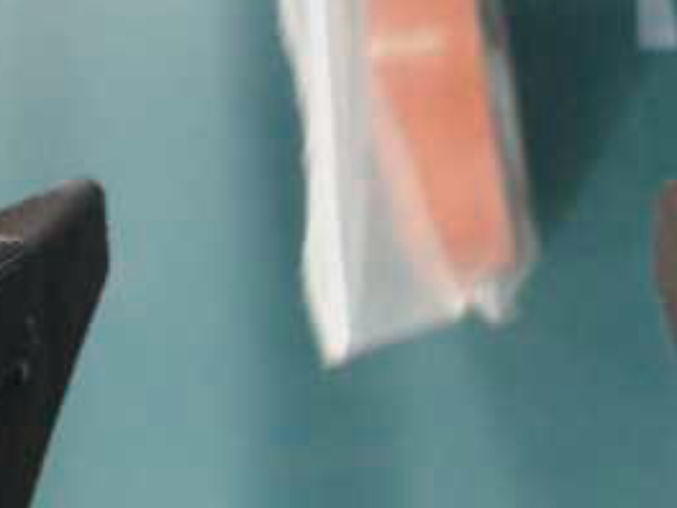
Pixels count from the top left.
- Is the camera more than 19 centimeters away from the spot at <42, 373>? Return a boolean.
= False
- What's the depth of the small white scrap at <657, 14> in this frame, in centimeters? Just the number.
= 39.2
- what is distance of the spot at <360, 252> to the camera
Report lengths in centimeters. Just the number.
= 23.7
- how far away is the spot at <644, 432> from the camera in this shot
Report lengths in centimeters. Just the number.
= 38.1
